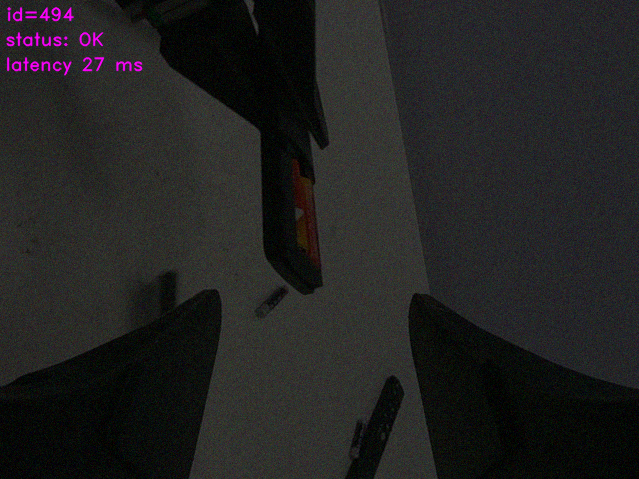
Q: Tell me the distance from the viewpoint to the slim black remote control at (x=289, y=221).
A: Around 149mm
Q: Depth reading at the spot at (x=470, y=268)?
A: Around 722mm
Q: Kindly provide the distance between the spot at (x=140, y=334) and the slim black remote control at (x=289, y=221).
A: Around 64mm
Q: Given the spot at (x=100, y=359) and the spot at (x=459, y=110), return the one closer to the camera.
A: The spot at (x=100, y=359)
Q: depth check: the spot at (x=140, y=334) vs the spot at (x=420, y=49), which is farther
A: The spot at (x=420, y=49)
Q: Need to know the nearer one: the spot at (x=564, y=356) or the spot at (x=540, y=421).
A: The spot at (x=540, y=421)
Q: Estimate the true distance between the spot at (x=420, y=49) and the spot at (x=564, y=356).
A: Around 544mm
